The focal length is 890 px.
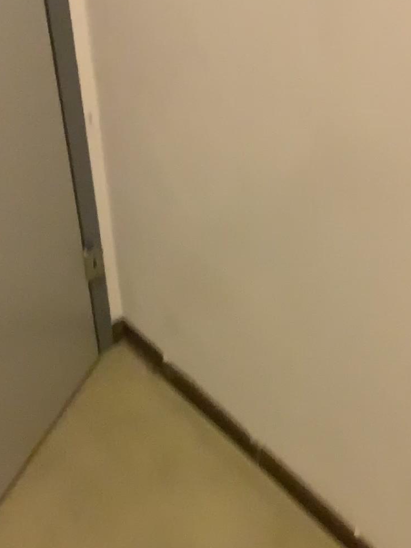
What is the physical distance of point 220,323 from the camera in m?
1.36

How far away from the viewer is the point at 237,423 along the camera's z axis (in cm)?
148

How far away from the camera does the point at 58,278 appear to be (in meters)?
1.44

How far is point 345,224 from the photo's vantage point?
1.01 meters

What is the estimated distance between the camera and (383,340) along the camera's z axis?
106cm

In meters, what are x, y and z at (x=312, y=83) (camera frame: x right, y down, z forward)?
(0.11, -0.20, 0.93)

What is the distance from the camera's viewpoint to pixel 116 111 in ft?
4.20

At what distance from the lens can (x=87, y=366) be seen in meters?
1.63

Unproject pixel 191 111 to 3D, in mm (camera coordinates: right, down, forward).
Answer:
(-17, -205, 1138)

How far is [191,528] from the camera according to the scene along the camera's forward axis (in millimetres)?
1410

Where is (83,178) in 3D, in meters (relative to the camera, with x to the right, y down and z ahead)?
(-0.19, -0.15, 1.40)

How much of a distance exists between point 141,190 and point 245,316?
0.25 meters

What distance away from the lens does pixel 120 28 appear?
1169 millimetres
